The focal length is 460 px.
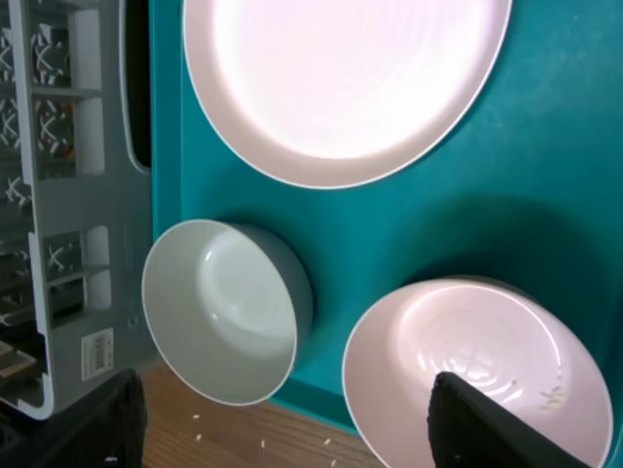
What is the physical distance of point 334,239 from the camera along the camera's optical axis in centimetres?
28.5

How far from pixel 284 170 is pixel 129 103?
0.12 metres

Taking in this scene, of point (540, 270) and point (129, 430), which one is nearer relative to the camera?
point (129, 430)

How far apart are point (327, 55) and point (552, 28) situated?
11.2 centimetres

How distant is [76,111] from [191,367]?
7.14 inches

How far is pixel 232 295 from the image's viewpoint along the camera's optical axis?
0.33m

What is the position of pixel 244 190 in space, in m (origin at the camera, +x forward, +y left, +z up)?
(0.307, 0.046, 0.030)

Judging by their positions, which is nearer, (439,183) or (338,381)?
(439,183)

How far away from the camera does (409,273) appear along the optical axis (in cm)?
26.8

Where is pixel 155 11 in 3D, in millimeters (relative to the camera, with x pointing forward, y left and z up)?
(292, 104, 147)

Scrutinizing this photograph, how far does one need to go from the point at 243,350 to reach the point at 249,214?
97 mm

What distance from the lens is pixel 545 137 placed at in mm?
223

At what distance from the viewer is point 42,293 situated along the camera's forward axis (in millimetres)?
268

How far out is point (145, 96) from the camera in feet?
1.00

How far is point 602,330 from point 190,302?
9.83 inches

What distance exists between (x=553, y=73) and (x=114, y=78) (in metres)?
0.25

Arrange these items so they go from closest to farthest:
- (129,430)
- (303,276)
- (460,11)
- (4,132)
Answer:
(129,430), (460,11), (303,276), (4,132)

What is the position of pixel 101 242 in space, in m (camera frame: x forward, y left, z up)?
(0.300, 0.142, -0.006)

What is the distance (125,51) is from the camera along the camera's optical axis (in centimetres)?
28.6

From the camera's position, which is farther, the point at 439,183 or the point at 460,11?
the point at 439,183

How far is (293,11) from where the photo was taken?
0.26 m

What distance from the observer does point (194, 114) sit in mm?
313

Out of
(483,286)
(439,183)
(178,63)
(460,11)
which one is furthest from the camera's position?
(178,63)
